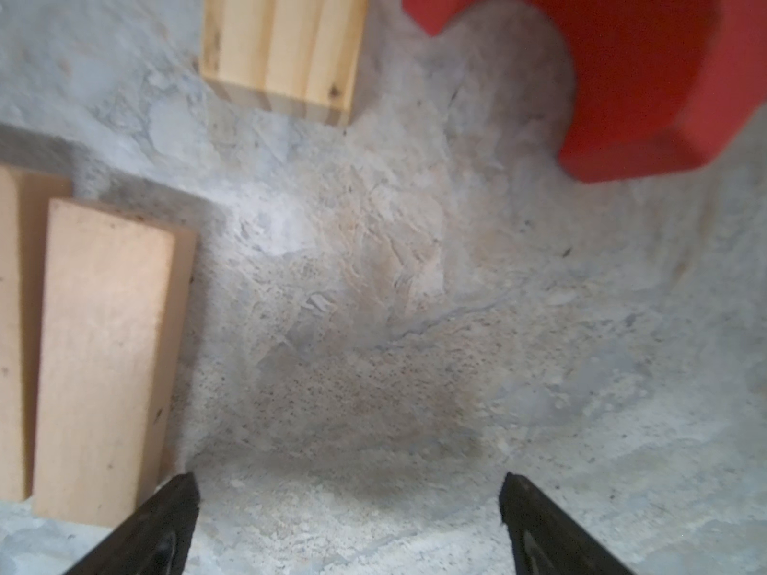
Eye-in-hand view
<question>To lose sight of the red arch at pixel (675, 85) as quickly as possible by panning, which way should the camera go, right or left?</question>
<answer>left</answer>
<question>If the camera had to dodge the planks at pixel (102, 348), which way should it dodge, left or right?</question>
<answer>right</answer>
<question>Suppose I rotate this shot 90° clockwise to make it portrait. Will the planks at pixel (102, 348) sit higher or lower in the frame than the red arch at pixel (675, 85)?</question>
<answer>higher</answer>
